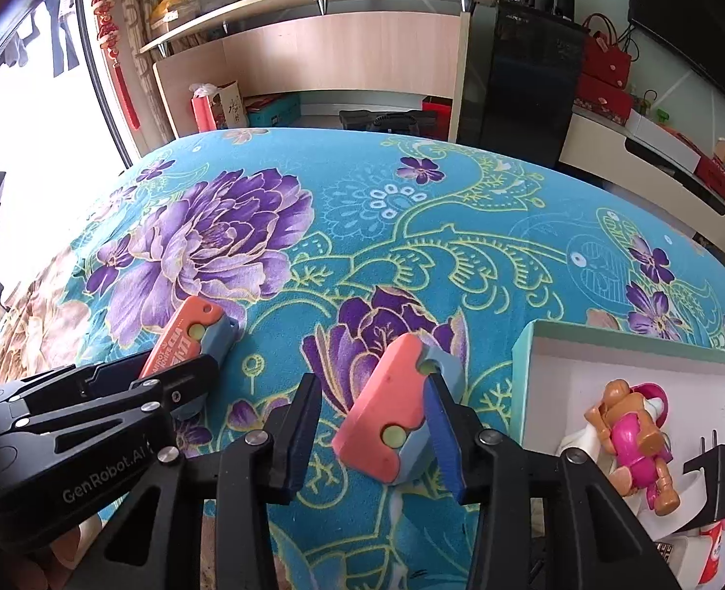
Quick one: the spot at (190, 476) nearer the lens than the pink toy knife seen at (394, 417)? yes
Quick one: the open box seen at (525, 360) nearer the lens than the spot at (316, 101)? yes
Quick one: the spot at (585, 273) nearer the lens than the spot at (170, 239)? yes
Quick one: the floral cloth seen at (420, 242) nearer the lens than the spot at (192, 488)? no
